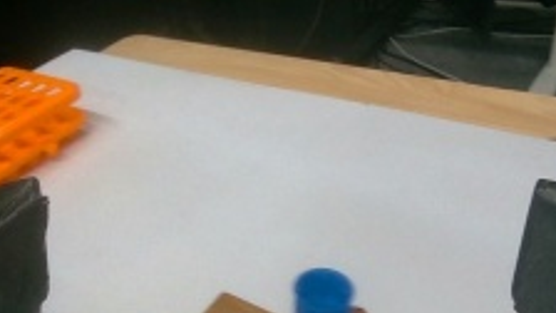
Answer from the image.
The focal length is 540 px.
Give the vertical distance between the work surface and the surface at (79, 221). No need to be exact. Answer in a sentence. Its height is 0 centimeters.
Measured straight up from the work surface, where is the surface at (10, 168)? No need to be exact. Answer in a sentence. It's 2 centimeters up.
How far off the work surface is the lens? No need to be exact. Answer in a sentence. The camera is at 24 centimeters.
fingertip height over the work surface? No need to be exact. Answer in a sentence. The tips are 16 centimeters up.
